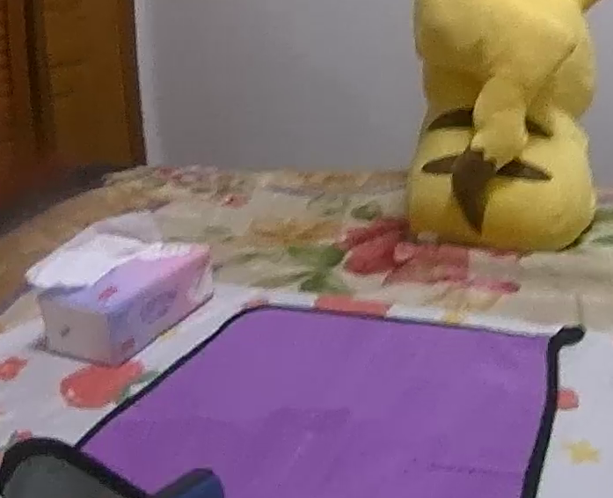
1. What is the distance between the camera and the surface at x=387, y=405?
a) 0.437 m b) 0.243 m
a
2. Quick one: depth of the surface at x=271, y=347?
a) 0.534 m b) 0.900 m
a
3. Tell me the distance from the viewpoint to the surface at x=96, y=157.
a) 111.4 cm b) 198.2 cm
b
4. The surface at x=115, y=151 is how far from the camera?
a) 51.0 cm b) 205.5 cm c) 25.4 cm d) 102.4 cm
b
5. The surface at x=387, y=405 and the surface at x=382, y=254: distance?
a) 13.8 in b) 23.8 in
a
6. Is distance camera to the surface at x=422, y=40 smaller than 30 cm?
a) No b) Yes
a
